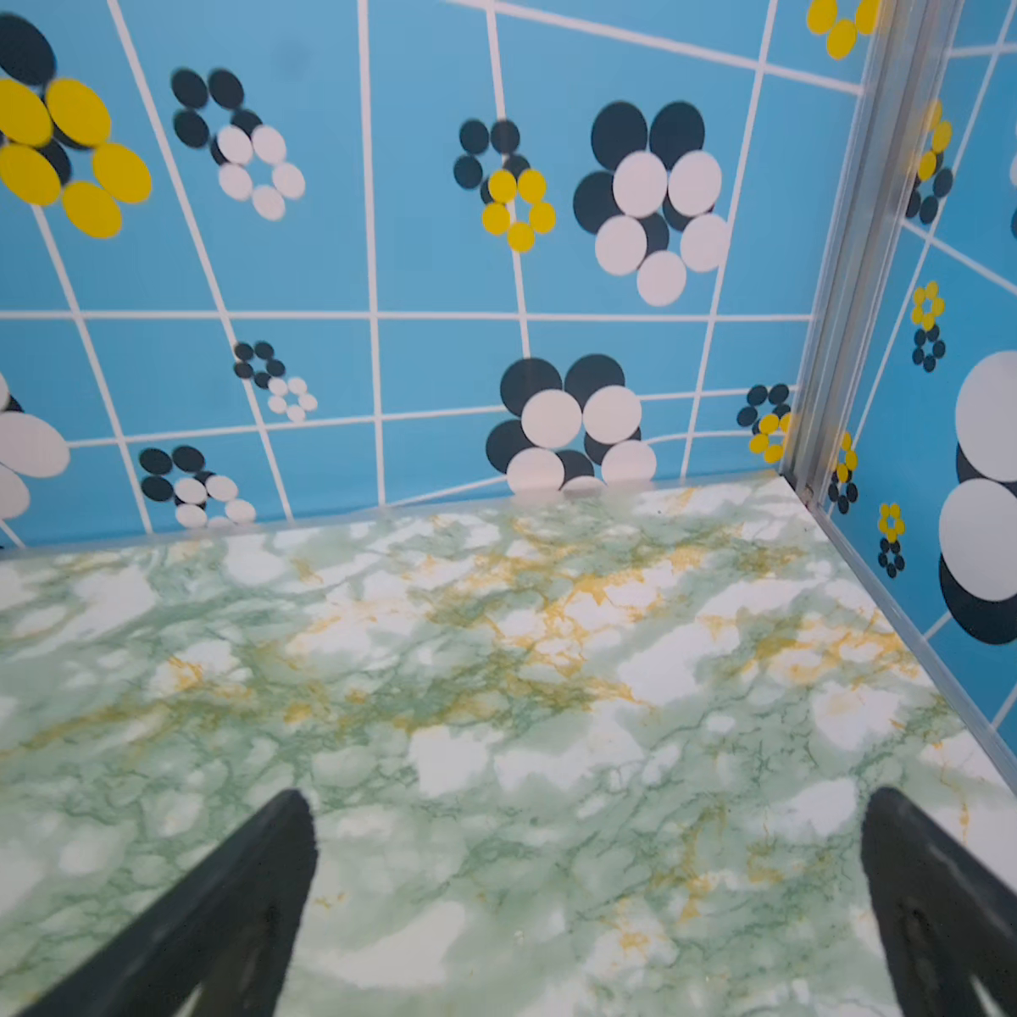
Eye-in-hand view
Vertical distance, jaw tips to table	20.9 cm
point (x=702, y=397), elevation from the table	5.8 cm
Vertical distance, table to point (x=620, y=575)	0.0 cm
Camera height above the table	30.5 cm
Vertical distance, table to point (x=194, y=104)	28.3 cm
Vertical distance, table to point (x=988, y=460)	9.5 cm
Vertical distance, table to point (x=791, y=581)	0.0 cm
